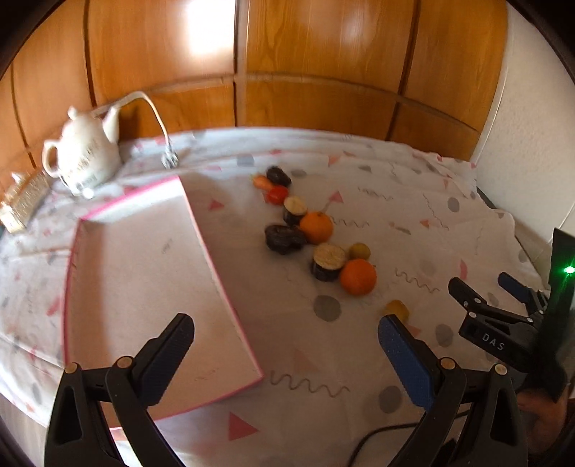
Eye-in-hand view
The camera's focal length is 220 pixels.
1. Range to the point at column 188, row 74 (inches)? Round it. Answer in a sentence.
In this image, the depth of the point at column 188, row 74 is roughly 13 in.
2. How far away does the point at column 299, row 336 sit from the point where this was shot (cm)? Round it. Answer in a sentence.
In camera coordinates, the point at column 299, row 336 has a depth of 19 cm.
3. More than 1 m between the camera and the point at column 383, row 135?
Nope.
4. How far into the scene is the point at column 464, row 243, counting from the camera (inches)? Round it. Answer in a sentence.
In camera coordinates, the point at column 464, row 243 has a depth of 12 in.
